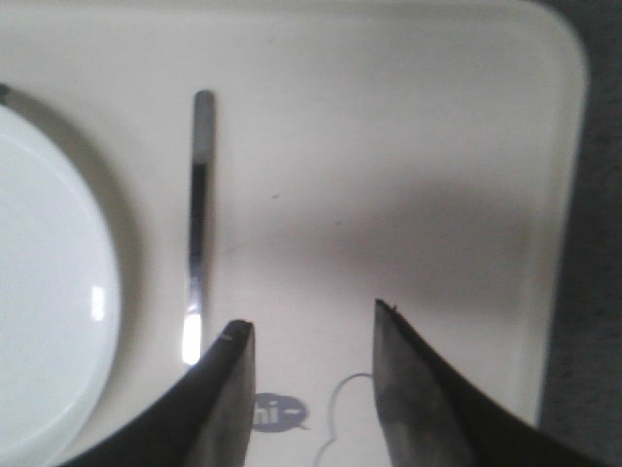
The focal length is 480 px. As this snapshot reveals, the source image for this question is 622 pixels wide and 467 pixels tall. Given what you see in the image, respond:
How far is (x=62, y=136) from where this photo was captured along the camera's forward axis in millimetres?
212

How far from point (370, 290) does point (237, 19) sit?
13.0 cm

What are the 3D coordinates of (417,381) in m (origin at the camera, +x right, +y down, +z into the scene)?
(0.019, 0.027, 0.083)

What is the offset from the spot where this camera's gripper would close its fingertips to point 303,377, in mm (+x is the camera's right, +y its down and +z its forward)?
(-5, 37, 99)

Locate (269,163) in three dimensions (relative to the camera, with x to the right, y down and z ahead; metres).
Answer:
(-0.017, -0.026, 0.210)

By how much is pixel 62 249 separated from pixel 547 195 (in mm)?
212

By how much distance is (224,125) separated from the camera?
210 millimetres

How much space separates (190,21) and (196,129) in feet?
0.15

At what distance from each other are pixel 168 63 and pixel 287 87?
5.3cm

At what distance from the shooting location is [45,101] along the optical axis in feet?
0.69

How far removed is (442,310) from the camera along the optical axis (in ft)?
0.69

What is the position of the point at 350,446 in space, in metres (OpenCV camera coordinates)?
(0.019, 0.100, 0.217)

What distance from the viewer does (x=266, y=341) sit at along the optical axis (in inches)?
8.48

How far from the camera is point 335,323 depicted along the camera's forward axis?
21.3 centimetres

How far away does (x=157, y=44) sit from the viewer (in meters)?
0.21

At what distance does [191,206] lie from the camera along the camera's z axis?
0.21 m

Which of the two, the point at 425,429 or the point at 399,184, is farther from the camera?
the point at 399,184

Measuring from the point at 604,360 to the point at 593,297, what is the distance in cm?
2.8

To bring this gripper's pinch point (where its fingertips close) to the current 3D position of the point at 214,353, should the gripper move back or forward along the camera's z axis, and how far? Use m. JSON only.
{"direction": "back", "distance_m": 0.022}

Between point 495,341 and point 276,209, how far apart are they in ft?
0.36

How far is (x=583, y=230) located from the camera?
20.5 cm

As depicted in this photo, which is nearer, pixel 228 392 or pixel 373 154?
pixel 228 392

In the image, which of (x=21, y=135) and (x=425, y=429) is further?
(x=21, y=135)

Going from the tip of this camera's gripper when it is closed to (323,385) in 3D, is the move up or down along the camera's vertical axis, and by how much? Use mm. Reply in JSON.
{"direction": "down", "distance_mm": 41}

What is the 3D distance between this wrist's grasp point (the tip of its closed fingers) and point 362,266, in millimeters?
98
